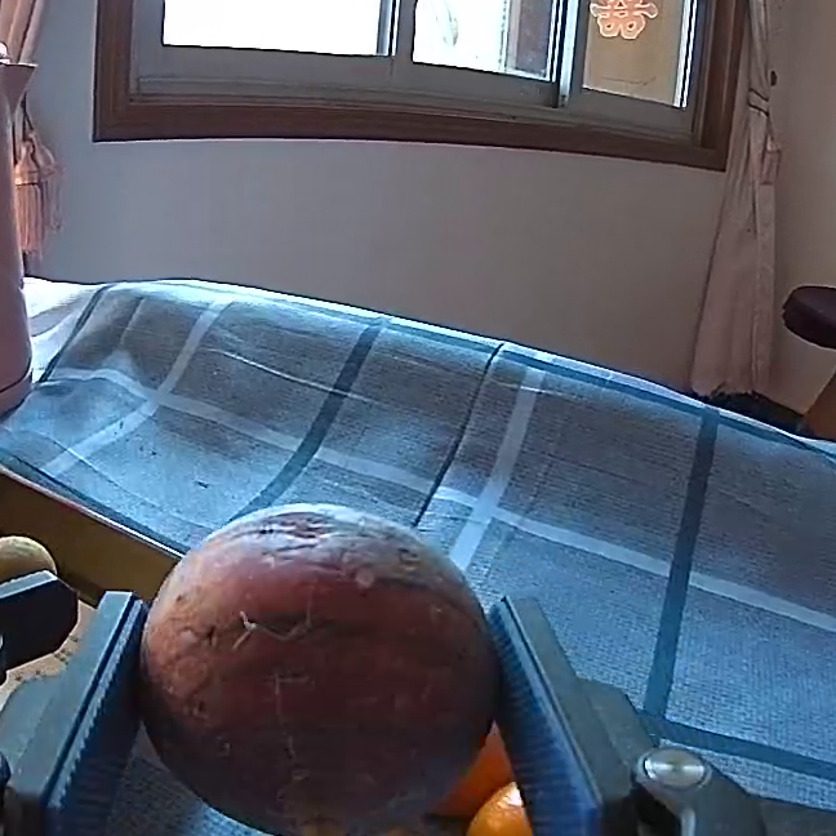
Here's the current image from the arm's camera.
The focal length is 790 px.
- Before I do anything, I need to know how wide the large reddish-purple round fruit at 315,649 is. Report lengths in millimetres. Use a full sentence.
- The span of the large reddish-purple round fruit at 315,649 from edge to edge is 47mm.
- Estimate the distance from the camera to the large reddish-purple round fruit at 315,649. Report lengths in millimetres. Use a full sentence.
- The distance from the camera to the large reddish-purple round fruit at 315,649 is 91mm.
